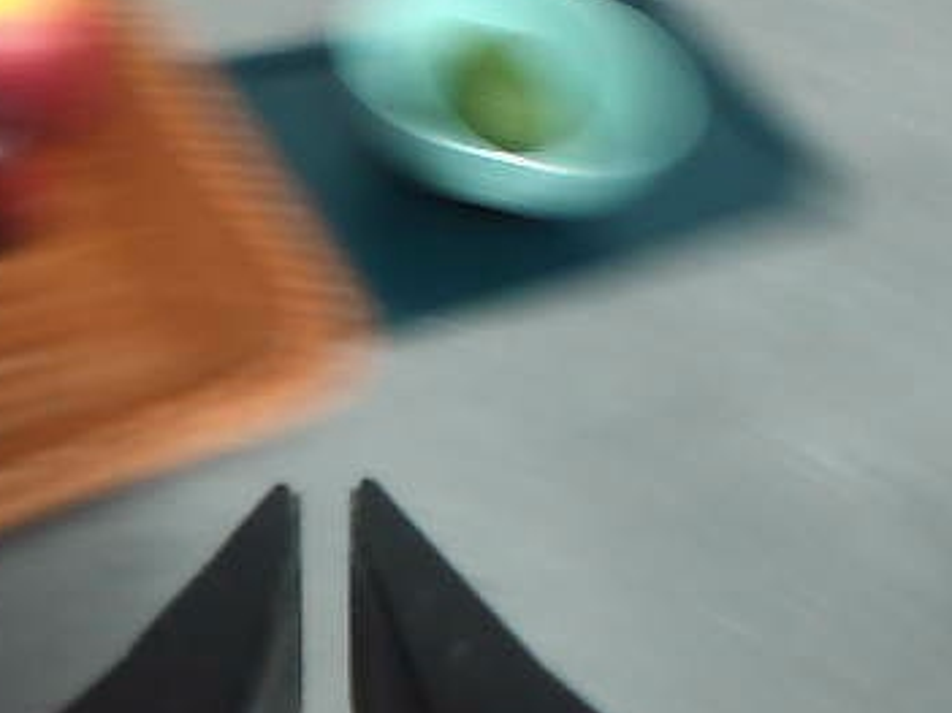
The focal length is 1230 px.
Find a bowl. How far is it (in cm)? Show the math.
Location: (622, 85)
Endpoints: (328, 44), (697, 136)
Size in the image = sqrt((697 - 328)**2 + (136 - 44)**2) = 380 px
True size ~ 17.8 cm
Depth = focal length * true size / size in the image = 1230 * 17.8 / 380 = 57.6 cm
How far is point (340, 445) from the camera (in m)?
0.443
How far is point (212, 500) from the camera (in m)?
0.423
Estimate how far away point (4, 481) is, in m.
0.351
